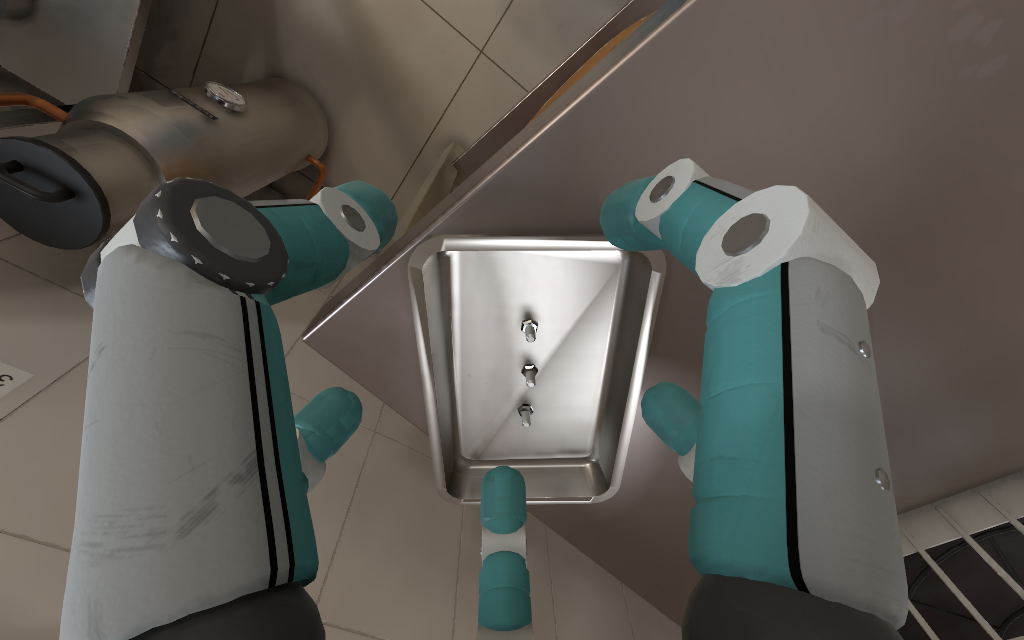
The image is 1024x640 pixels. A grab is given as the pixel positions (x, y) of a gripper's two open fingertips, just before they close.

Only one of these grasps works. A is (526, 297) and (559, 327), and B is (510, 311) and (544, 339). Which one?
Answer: B

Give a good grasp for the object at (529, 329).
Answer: [[507, 327], [550, 319]]

